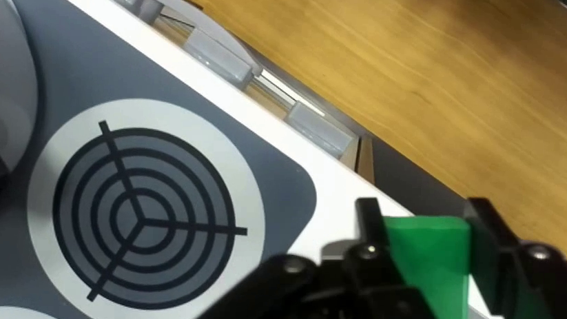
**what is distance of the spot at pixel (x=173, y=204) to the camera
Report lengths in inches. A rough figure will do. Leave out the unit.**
10

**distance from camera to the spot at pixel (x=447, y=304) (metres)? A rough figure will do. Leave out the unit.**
0.16

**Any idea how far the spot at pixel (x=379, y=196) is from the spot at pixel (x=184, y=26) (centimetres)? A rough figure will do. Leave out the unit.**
19

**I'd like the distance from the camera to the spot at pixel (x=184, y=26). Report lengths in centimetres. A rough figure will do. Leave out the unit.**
34

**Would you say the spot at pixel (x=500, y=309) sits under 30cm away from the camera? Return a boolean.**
true

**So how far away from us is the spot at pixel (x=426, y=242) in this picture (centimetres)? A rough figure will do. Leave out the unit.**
16

